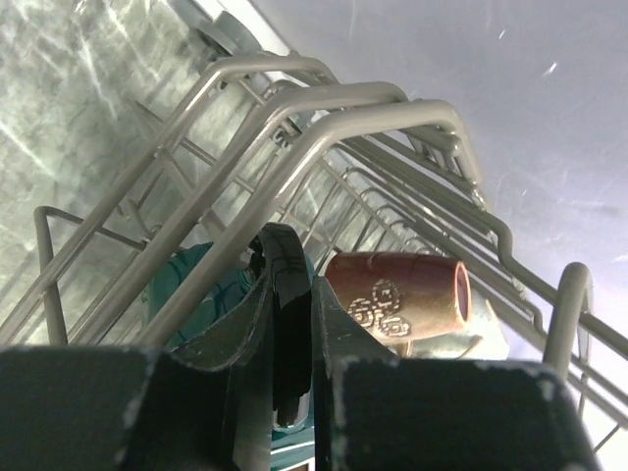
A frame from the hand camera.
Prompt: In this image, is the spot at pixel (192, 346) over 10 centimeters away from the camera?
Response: no

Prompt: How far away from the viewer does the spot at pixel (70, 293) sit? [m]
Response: 0.235 meters

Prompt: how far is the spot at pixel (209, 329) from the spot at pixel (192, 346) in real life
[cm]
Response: 1.1 centimeters

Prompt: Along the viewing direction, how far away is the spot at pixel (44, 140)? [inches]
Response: 7.3 inches

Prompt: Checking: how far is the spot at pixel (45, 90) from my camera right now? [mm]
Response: 174 millimeters

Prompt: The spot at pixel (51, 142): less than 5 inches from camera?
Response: no

